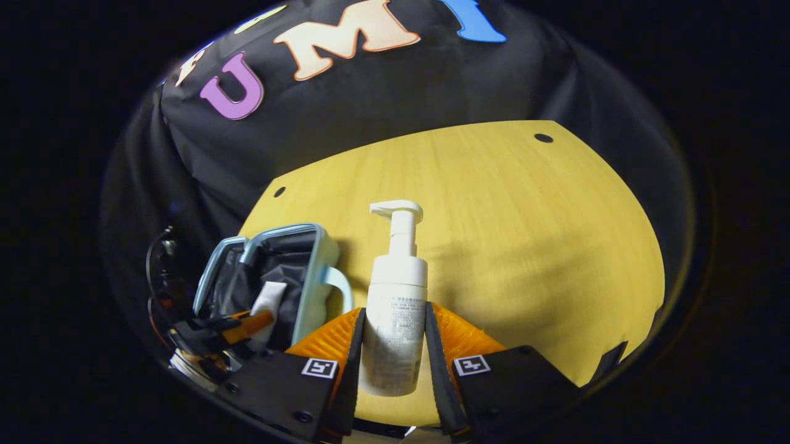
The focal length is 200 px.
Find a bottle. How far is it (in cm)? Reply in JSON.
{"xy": [395, 308], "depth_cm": 11.6}
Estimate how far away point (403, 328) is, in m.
0.109
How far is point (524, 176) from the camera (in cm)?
24.5
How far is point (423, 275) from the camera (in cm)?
13.2
